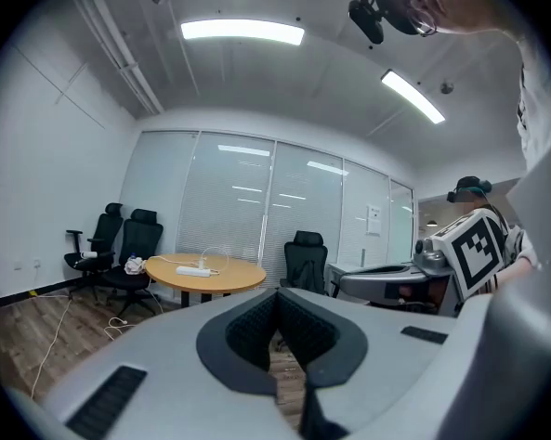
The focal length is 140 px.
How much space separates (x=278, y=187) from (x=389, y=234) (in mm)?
2151

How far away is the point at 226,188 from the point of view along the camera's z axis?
1660 mm

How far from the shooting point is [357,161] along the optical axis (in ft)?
6.70

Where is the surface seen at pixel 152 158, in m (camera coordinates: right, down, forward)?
(-1.713, -0.863, 1.495)

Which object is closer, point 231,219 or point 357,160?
point 231,219

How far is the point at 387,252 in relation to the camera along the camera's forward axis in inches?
81.19

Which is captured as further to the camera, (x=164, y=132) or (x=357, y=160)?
(x=357, y=160)

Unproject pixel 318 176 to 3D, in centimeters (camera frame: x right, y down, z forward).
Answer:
(60.5, -61.4, 188.9)

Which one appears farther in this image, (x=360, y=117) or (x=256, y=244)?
(x=360, y=117)

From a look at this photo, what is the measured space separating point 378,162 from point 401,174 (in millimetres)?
767

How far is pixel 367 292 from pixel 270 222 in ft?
5.22

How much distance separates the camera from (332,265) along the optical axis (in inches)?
66.27

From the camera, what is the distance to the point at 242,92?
1.79m

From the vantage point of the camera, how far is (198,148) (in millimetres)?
1628

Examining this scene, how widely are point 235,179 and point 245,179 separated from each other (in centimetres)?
12.8

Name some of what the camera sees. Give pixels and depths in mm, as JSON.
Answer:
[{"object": "strip", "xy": [196, 271], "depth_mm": 820}]

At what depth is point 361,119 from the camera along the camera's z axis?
214.7cm

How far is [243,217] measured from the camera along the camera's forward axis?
167.2cm
